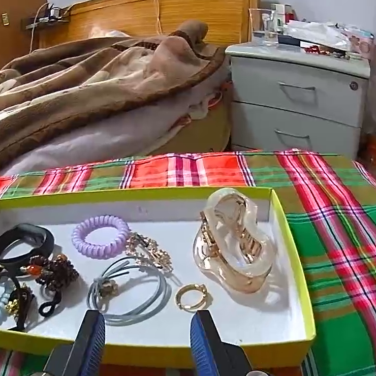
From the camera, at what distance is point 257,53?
78.6 cm

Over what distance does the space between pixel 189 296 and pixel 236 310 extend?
35 millimetres

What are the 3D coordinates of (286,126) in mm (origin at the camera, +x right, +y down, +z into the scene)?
(281, -180, 848)

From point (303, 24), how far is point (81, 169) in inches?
35.20

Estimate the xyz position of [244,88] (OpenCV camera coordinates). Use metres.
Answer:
(0.168, -0.288, 0.862)

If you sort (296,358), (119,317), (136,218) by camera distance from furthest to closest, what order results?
(136,218)
(119,317)
(296,358)

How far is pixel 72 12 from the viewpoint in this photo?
5.129ft

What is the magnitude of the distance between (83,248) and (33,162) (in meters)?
0.337

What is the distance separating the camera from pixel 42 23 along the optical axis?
159.9 cm

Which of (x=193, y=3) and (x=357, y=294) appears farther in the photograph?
(x=193, y=3)

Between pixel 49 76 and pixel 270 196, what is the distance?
3.510 feet

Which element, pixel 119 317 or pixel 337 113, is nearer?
pixel 119 317

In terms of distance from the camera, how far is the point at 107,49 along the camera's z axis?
42.23 inches

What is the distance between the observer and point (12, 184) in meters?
0.356

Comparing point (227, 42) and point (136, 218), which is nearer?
point (136, 218)

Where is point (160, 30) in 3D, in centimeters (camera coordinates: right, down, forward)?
(-10.1, -73.5, 132.0)

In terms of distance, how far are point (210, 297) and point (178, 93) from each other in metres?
0.591

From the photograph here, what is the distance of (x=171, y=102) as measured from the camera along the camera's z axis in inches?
28.70

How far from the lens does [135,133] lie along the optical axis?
0.652 metres

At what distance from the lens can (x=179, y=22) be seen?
125.2 centimetres

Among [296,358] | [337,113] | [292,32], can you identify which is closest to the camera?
[296,358]

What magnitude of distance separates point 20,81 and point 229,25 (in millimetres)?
864

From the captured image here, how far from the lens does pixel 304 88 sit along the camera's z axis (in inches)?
30.22
